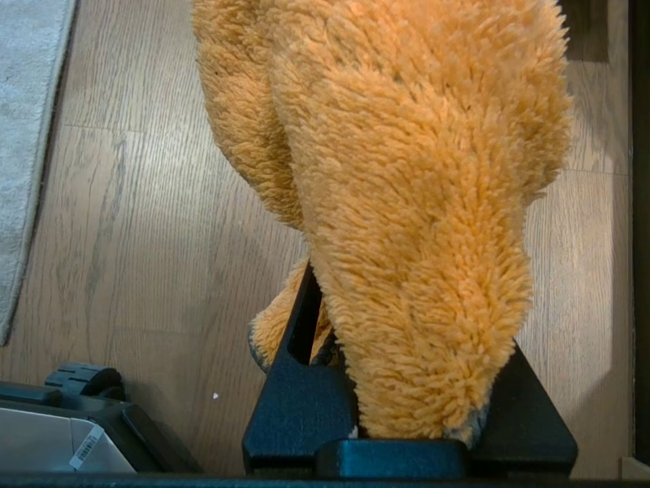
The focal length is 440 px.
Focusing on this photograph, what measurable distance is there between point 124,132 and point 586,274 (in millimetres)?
740

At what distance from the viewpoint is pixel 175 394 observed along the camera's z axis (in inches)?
24.62

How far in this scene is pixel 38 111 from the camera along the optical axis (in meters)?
0.681

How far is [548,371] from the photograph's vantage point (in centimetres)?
61.9

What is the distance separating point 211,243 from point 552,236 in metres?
0.517

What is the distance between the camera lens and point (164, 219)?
0.661 metres

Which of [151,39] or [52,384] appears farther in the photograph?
[151,39]

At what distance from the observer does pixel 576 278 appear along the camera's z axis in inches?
25.03

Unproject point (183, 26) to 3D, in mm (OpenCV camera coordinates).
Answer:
(-227, -349, 702)

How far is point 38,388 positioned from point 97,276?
24.2 cm

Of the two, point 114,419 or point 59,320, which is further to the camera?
point 59,320

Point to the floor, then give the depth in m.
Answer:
(138, 224), 0.661 m

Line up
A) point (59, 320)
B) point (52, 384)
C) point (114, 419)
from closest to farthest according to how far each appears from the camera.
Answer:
1. point (114, 419)
2. point (52, 384)
3. point (59, 320)

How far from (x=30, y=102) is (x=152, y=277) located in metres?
0.333

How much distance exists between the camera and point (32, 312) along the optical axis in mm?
648

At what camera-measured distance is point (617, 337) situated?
622mm

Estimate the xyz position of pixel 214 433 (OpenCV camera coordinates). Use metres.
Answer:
(-0.156, 0.266, 0.616)

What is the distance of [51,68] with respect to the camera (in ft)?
2.269

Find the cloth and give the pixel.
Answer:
(402,169)
